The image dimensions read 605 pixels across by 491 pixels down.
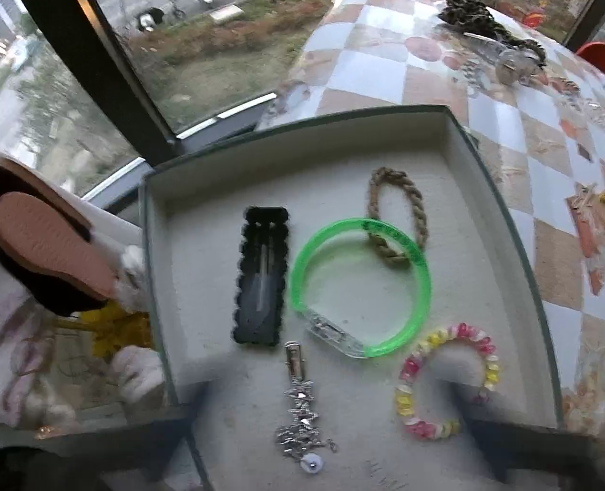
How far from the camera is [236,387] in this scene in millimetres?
155

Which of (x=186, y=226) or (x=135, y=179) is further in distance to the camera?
(x=135, y=179)

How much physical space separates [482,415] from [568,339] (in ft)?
0.551

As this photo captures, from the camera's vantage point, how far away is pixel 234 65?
1432 millimetres

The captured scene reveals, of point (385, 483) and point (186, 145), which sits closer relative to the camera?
point (385, 483)

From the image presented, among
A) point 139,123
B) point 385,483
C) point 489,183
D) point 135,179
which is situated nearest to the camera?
point 385,483

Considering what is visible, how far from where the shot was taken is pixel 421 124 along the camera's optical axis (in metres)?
0.183

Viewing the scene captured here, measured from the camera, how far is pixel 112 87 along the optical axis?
0.409 meters

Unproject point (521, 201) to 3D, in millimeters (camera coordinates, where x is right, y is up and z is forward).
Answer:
(174, 41, 188)

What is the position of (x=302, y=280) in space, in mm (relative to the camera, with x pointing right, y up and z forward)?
(0, -21, 172)

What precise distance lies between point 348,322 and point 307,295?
2.8 cm

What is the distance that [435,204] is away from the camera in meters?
0.184

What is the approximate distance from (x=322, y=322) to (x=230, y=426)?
0.282 feet

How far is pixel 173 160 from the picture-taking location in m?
0.167

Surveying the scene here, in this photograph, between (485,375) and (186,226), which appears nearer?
(485,375)

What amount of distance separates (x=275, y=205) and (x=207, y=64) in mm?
1763

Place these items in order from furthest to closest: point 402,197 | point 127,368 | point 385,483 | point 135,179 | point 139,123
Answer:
point 135,179
point 139,123
point 127,368
point 402,197
point 385,483

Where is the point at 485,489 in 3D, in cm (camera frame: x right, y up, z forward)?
(12.2, -16.4, 11.8)

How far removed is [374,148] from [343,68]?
0.107 meters

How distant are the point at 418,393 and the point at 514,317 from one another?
8.2 cm

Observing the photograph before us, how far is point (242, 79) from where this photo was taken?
1.374m

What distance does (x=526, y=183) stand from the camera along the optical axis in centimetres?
19.3

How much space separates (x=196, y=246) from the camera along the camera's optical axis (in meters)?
0.185
